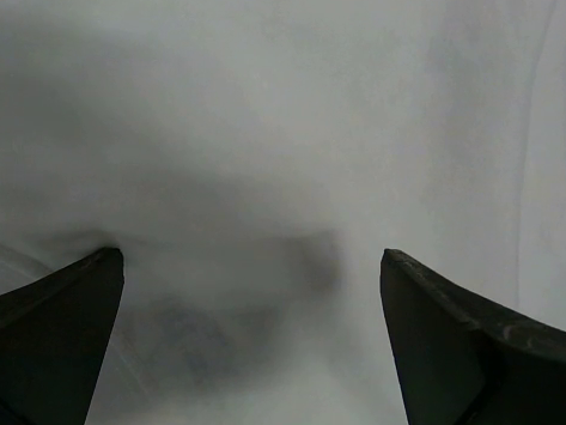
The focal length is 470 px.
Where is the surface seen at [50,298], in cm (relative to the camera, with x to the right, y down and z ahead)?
(-5.1, 1.9, 10.1)

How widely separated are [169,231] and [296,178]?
1.75 inches

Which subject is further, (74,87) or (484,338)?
(74,87)

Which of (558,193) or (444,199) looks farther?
(558,193)

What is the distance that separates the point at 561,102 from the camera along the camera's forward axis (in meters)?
0.188

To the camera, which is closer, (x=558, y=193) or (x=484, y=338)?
(x=484, y=338)

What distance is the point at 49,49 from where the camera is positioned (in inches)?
4.51

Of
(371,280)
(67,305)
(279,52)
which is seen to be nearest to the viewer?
(67,305)

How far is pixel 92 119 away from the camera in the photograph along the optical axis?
0.125 metres

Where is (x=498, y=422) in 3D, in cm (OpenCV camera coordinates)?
(3.3, 3.2, 7.4)

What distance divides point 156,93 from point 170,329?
8.2 cm

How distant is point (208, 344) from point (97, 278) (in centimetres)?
5.9

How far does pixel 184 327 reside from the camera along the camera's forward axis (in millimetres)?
166

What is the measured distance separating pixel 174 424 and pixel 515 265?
0.168 m

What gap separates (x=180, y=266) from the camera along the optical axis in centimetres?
15.5

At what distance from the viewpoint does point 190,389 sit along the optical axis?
179 mm

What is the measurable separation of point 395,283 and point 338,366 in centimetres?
8.9

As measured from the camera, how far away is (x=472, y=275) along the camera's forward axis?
0.215 meters

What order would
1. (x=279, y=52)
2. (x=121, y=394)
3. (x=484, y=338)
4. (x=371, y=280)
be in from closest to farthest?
(x=484, y=338), (x=279, y=52), (x=121, y=394), (x=371, y=280)

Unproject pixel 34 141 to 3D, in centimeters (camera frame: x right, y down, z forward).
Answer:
(-6.6, -1.9, 12.1)

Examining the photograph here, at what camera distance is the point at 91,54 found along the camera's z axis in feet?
0.389

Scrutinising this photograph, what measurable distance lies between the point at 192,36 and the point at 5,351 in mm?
89

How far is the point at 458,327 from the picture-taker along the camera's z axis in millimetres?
88
